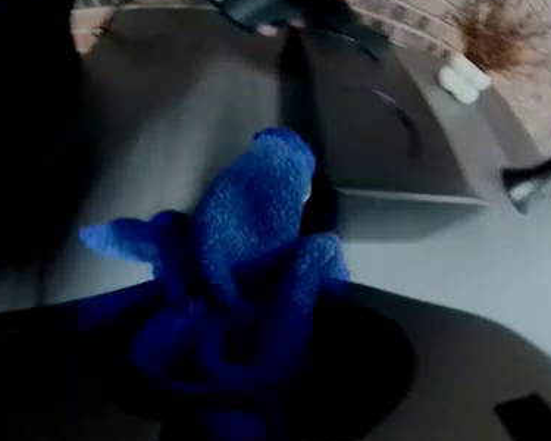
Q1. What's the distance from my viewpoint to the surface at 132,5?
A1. Looking through the camera, the surface at 132,5 is about 29.6cm away.

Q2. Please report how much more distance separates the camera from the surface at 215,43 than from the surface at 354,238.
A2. How much farther the surface at 215,43 is than the surface at 354,238 from the camera: 5.9cm.

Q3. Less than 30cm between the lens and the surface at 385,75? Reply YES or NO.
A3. YES

